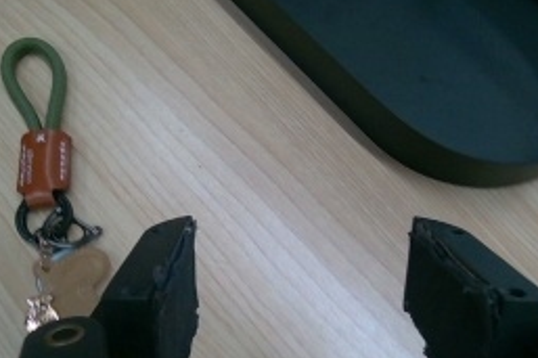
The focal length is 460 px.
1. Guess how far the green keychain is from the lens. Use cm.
21.1 cm
